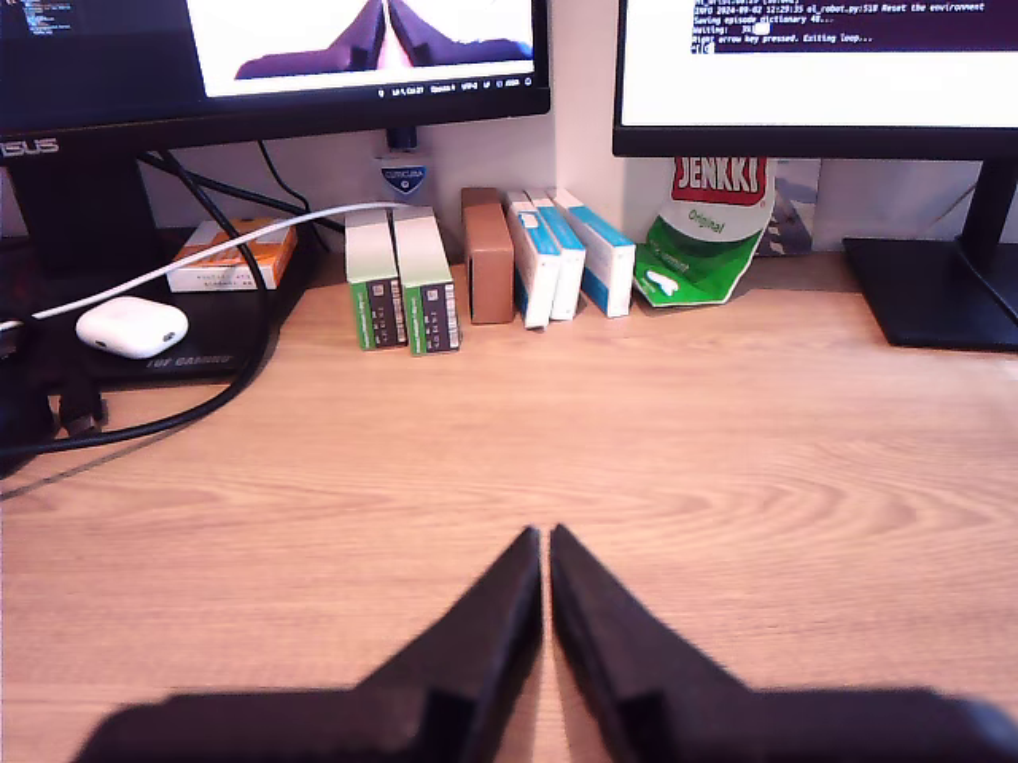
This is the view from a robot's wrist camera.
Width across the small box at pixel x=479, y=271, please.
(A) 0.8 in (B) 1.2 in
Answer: B
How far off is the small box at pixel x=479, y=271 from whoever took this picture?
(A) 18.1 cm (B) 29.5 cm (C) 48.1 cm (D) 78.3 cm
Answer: C
